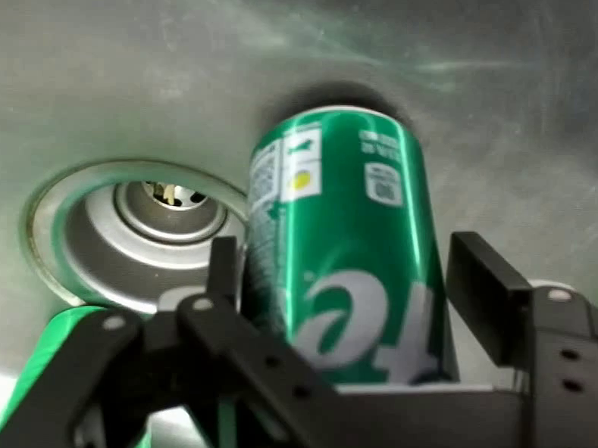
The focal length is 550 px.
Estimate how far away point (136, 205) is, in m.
0.28
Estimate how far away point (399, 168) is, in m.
0.16
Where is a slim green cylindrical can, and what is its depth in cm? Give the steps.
Position in the image: (347, 241)
Opposite edges: (246, 266), (435, 236)
Apparent size = √((435 − 246)² + (266 − 236)²) = 191 px
Physical size ≈ 5.2 cm
Depth = focal length × physical size / apparent size = 550 × 5.2 / 191 = 15.0 cm
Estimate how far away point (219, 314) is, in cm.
11.5
